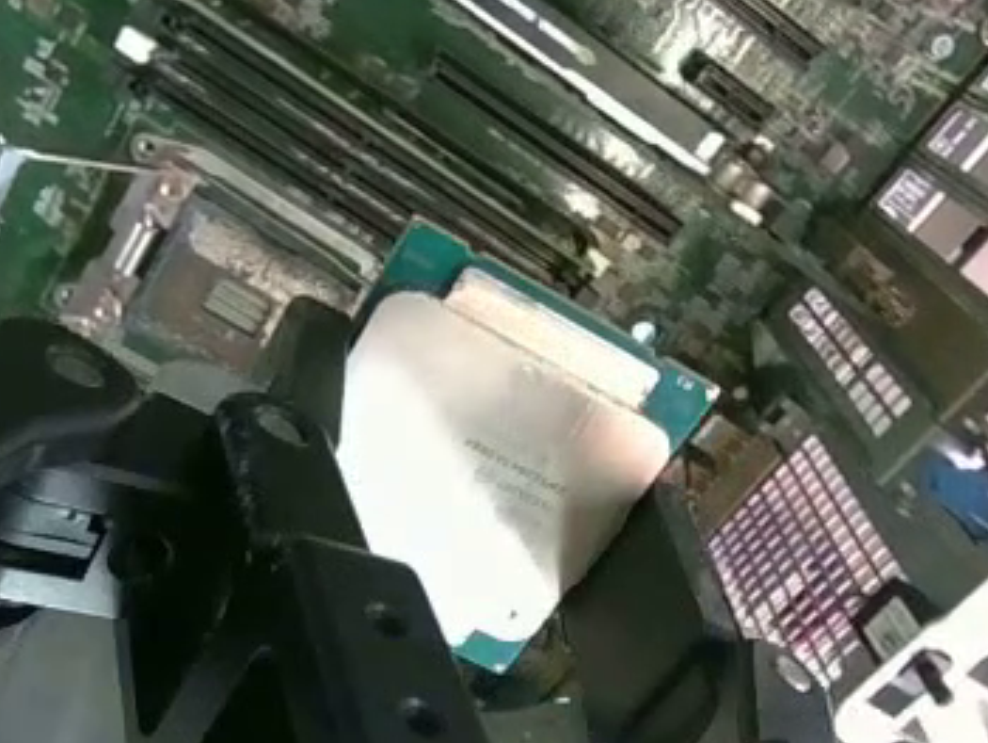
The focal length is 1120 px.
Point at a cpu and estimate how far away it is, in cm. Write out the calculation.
Pixel: (503, 470)
Opposite edges: (346, 378), (610, 536)
Size in pixels = √((610 - 346)² + (536 - 378)²) = 308 px
Actual size ≈ 4.0 cm
Depth = focal length × actual size / size in pixels = 1120 × 4.0 / 308 = 14.5 cm
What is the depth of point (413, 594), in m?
0.09
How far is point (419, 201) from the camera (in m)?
0.34
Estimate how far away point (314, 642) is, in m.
0.08
